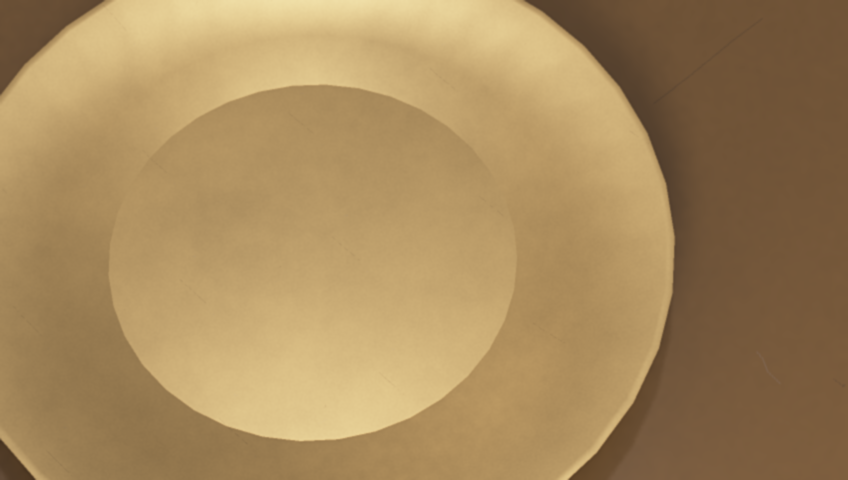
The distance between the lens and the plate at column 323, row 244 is 58.1cm.
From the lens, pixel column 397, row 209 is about 59.0cm away.
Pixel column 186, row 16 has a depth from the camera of 61.6cm.
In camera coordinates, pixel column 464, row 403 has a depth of 54.8cm.
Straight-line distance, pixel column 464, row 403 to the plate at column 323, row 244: 8.3cm.
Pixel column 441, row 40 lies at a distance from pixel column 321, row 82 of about 5.1cm.
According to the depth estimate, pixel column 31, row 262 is 56.4cm from the camera.
